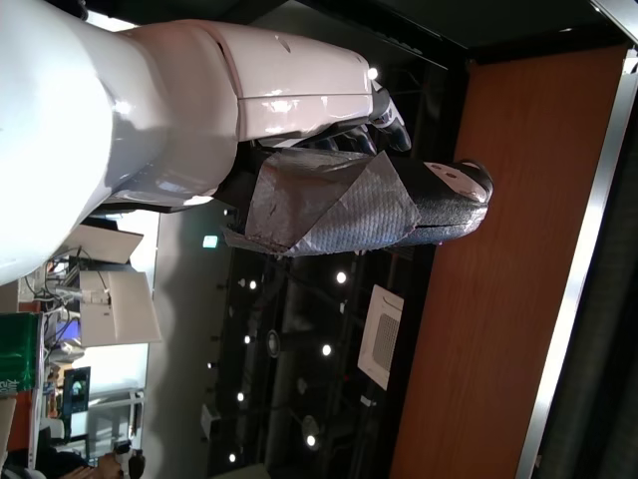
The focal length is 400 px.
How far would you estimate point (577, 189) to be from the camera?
0.545m

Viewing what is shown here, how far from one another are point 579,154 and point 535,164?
2.60 inches

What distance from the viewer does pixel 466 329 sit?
698 millimetres

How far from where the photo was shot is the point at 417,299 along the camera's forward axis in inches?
30.68

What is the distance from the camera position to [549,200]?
58.1 cm

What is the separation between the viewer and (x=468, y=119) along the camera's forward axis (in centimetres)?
72.3

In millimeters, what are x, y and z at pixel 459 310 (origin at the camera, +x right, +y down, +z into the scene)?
(240, 130, 714)

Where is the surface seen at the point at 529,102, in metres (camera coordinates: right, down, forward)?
(0.321, -0.216, 0.619)

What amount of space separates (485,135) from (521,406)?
44.7cm

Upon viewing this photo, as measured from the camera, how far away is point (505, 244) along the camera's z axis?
64.1 cm

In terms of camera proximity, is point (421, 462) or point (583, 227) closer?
point (583, 227)

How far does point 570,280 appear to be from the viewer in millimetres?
548

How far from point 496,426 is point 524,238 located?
307mm

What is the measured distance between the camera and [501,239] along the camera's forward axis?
649mm

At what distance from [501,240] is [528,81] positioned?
0.257 m

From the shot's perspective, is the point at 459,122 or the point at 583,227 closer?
the point at 583,227

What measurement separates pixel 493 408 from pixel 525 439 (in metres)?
0.064

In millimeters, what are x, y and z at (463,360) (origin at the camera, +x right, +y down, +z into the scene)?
(243, 217, 700)

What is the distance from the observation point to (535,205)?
0.600 meters

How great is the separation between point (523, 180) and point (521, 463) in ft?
1.419
